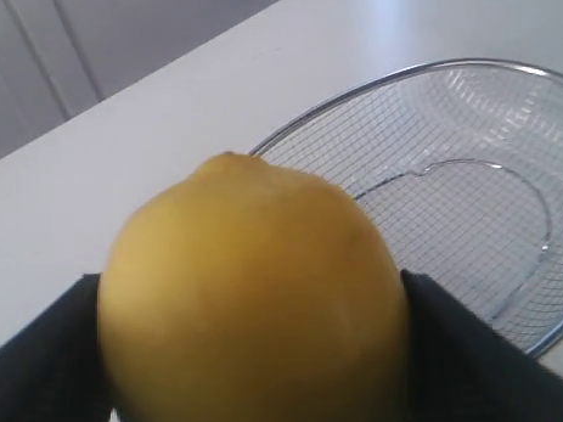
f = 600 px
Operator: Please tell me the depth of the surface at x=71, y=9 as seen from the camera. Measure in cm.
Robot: Close to 91.2 cm.
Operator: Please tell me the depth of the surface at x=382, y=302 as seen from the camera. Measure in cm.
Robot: Close to 9.9 cm.
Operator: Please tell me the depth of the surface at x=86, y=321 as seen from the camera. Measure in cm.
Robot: Close to 9.8 cm.
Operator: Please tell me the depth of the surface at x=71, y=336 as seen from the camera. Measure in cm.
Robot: Close to 9.2 cm.
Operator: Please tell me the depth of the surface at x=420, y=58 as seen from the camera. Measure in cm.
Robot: Close to 54.1 cm.
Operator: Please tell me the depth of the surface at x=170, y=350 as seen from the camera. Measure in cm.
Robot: Close to 9.0 cm.
